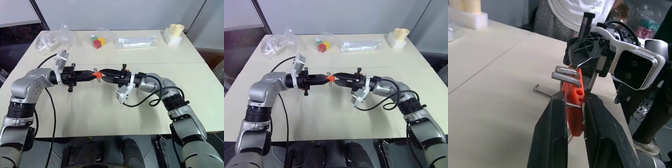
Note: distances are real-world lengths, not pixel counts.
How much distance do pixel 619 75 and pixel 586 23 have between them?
7.5 cm

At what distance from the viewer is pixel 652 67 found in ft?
0.483

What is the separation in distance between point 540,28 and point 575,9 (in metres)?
0.239

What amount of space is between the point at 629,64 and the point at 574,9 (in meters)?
0.747

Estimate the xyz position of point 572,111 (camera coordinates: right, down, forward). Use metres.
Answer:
(0.007, 0.017, 0.088)

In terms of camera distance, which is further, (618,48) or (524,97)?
(524,97)

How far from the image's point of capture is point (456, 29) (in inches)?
19.36

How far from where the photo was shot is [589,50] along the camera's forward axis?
0.134 metres

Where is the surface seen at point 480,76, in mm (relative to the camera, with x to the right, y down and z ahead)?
(-191, -20, 328)

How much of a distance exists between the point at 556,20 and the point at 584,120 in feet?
2.785

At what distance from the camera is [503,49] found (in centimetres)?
46.7

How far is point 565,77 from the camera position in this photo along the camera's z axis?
0.312 ft

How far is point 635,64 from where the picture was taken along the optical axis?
0.513ft

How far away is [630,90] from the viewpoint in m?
0.206

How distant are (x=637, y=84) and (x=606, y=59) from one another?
0.157ft

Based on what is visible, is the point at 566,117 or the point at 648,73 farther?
the point at 648,73

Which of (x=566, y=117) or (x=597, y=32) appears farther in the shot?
(x=597, y=32)

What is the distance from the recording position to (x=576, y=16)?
2.577ft

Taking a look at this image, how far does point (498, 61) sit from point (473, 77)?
0.098m

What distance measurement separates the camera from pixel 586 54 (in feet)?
0.420

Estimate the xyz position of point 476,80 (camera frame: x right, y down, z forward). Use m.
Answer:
(-0.192, -0.010, 0.312)

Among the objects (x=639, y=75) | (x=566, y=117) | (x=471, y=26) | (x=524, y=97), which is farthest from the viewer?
(x=471, y=26)

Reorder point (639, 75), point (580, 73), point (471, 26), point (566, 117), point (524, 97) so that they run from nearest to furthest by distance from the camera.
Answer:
point (566, 117), point (580, 73), point (639, 75), point (524, 97), point (471, 26)
